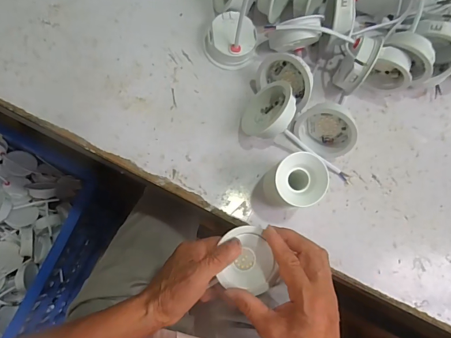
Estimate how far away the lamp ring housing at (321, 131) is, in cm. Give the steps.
Opposite edges: (293, 130), (357, 130)
True size ~ 7.9 cm
Size in pixels = 357 - 293 = 64 px
Focal length ~ 340 px
Depth = focal length * true size / size in pixels = 340 * 7.9 / 64 = 42.0 cm
